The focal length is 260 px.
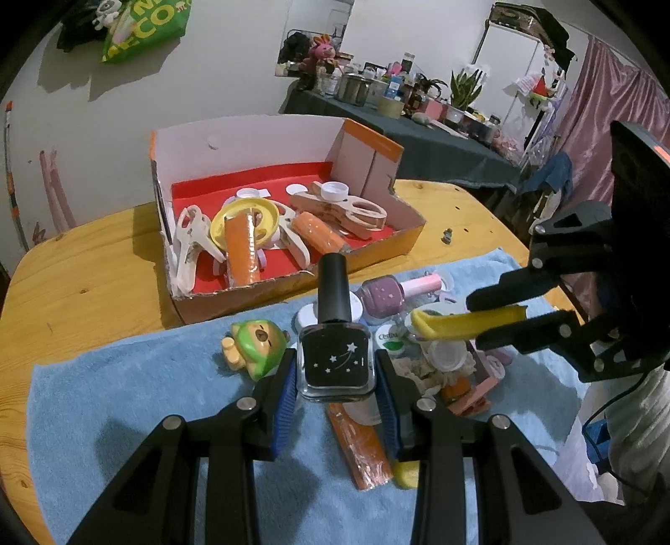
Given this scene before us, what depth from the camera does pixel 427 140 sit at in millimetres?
683

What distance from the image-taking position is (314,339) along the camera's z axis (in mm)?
110

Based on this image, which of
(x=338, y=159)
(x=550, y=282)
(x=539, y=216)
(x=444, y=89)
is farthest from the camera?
(x=539, y=216)

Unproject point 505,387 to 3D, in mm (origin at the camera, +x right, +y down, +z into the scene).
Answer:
(183, 104, 219)

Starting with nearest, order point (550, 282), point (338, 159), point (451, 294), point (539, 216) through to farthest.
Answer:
point (550, 282), point (451, 294), point (338, 159), point (539, 216)

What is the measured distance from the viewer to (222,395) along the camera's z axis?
165mm

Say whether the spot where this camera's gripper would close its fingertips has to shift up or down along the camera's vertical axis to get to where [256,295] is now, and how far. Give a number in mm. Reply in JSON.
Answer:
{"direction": "up", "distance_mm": 31}

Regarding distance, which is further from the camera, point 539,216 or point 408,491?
point 539,216

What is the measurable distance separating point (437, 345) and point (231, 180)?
32.4cm

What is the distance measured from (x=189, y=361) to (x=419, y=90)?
136.0cm

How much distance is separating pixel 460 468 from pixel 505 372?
0.246m

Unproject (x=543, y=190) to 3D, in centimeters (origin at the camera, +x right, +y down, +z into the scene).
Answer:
(165.3, -80.0, 142.7)

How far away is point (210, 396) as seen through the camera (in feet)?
0.531

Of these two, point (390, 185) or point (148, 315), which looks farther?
point (390, 185)

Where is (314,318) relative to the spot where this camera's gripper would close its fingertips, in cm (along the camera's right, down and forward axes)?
(-1.7, -1.2, 8.1)

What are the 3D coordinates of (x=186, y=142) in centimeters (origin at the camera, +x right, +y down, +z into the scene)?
(-18.1, -18.0, 23.5)

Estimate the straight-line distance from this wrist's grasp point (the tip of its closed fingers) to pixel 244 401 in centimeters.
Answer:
6.2

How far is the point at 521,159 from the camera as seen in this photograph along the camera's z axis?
1.033 metres

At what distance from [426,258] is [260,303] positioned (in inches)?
8.95

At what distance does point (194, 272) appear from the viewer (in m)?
0.216

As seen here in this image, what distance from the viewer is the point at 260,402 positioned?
0.258ft

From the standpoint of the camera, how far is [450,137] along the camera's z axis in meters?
0.851

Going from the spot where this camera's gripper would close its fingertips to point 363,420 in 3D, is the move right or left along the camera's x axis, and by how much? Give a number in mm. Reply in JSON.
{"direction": "right", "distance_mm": 20}

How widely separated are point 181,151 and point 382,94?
928mm

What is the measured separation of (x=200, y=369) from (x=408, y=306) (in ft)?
0.617

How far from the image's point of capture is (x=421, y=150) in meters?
0.705

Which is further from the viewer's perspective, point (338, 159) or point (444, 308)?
point (338, 159)
